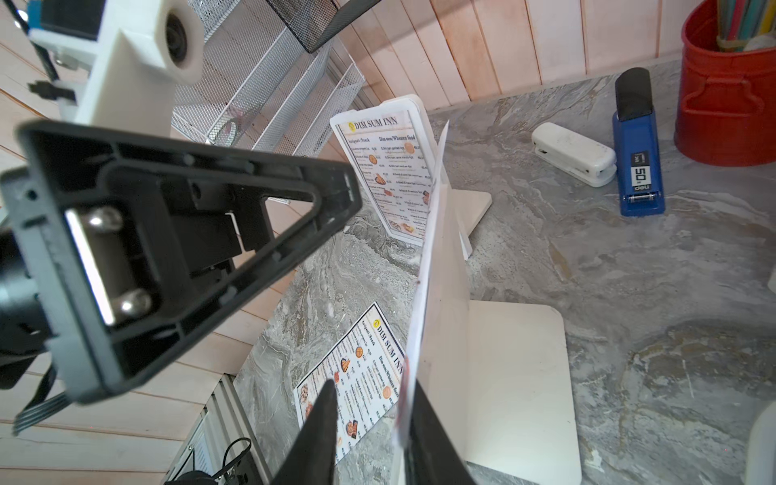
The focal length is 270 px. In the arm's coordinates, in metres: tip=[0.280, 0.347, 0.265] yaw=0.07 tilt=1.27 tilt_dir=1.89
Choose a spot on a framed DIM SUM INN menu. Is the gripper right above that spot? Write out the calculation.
Framed DIM SUM INN menu: pixel (384, 135)
Spot straight below the gripper: (547, 456)
Gap right in the image: about -0.032 m
Gap up in the image: about 0.275 m
Image right, in the arm's axes = (cos(yaw), sin(yaw)) = (cos(0.07), sin(0.07)) = (0.998, 0.070)
Image up, in the arm's axes = (-sin(yaw), cos(yaw)) = (-0.070, 0.998)
Move = gap right * image right + gap up * image up = -0.032 * (0.998, 0.070) + 0.275 * (-0.070, 0.998) = (-0.051, 0.272) m
Goal = tip + move = (0.280, 0.347) + (-0.051, 0.272) = (0.229, 0.619) m
Distance to move = sqrt((-0.051)^2 + 0.272^2) = 0.277 m
Lined up (within 0.02 m)? 0.277 >= 0.02, so no
